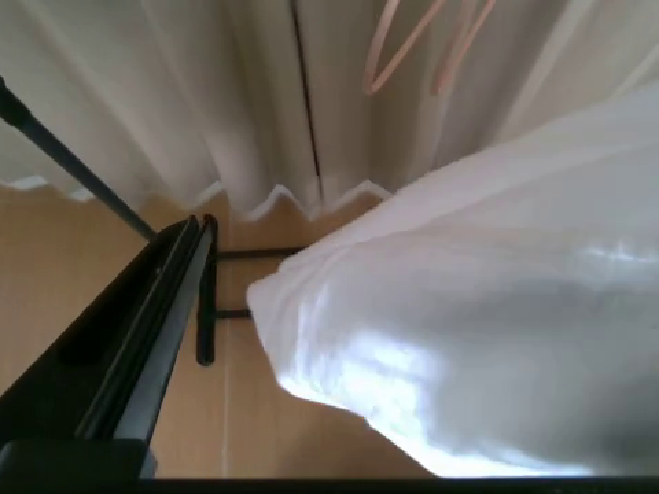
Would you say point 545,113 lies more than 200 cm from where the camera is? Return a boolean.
False
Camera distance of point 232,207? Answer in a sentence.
Point 232,207 sits 120.7 cm from the camera.
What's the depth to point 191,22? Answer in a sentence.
The picture puts point 191,22 at a depth of 68.6 cm.
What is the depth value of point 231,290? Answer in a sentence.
The camera sees point 231,290 at a depth of 121.7 cm.
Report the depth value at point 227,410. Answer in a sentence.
The estimated depth of point 227,410 from the camera is 111.0 cm.
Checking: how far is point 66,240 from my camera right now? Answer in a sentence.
Along the camera's viewing axis, point 66,240 is 129.4 cm out.
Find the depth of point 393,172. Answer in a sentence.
From where the picture was taken, point 393,172 is about 115.9 cm away.
